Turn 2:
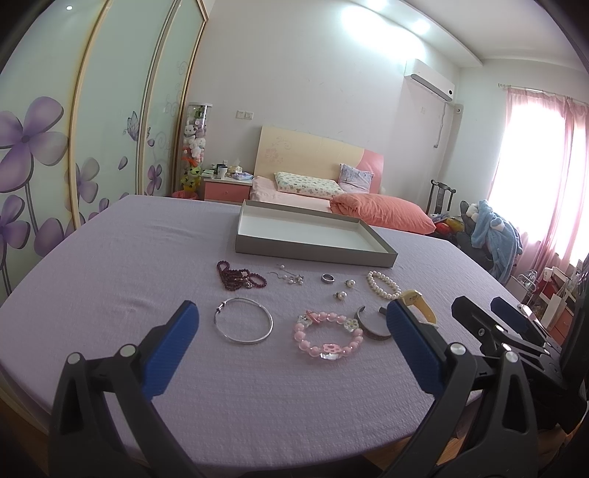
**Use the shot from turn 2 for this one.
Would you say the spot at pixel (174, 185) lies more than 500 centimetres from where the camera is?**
no

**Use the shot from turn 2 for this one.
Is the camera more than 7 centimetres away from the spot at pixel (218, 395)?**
yes

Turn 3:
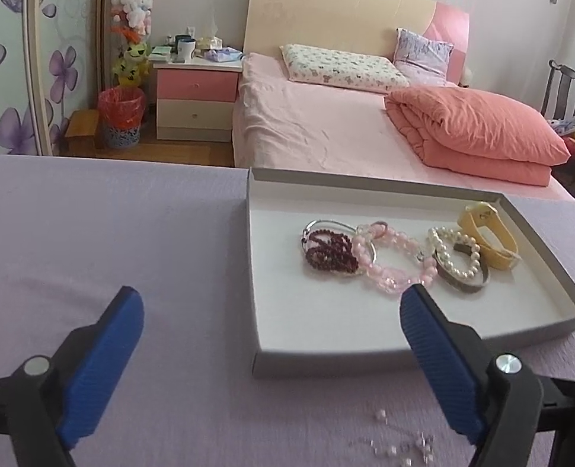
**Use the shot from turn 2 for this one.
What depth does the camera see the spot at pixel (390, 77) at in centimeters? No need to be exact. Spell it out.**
two hundred seven centimetres

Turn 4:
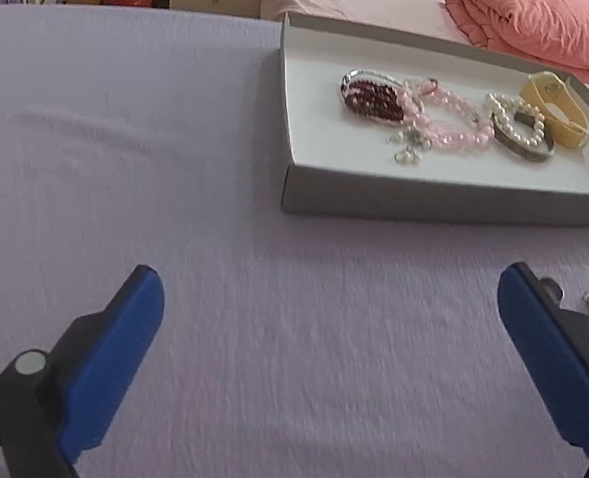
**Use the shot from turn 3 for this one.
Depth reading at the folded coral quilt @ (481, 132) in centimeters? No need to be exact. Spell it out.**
one hundred eleven centimetres

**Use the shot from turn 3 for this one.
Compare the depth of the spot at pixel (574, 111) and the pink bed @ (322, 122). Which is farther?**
the spot at pixel (574, 111)

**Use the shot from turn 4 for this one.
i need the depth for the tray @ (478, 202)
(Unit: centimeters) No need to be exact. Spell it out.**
twenty-four centimetres

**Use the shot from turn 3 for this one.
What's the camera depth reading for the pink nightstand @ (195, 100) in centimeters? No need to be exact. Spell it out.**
one hundred seventy-nine centimetres

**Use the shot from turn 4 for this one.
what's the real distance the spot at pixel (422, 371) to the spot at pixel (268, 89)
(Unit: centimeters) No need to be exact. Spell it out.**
twenty-three centimetres

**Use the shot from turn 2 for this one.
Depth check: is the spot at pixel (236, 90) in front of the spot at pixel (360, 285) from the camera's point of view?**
no

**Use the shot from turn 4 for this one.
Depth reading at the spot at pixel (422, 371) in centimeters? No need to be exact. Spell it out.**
nineteen centimetres

